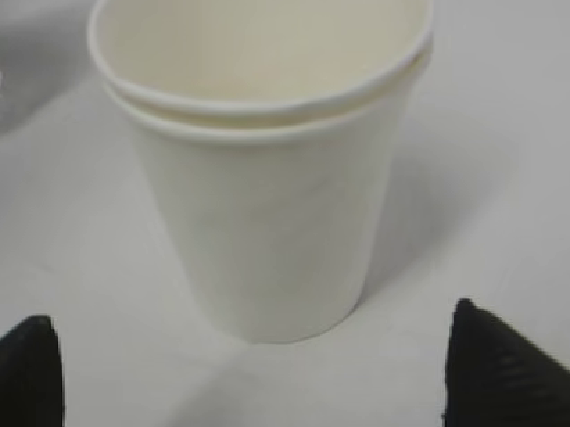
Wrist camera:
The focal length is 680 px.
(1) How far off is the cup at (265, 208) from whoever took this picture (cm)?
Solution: 14.8 cm.
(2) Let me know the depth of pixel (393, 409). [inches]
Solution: 6.8 in.
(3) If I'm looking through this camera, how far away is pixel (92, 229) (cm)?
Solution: 22.2 cm.
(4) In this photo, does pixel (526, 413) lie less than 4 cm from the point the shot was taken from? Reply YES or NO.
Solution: NO.
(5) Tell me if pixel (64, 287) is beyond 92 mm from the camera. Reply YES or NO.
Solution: YES.
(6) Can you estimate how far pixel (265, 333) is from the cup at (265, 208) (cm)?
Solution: 5.2 cm.
